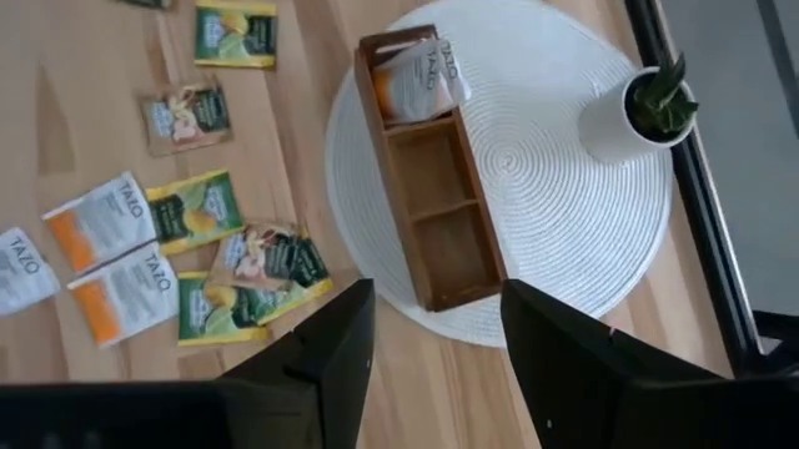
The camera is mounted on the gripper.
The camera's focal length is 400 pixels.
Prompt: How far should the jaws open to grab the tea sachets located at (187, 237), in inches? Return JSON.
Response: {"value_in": 2.9}

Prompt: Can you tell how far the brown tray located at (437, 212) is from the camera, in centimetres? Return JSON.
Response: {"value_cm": 36.2}

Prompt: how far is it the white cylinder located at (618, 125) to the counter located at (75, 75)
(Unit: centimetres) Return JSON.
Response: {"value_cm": 50.6}

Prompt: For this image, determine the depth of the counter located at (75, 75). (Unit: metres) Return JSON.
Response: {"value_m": 0.372}

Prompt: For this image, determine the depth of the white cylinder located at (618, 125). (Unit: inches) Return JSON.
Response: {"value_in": 14.4}

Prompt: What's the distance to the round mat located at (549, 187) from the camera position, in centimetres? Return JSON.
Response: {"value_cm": 41.9}

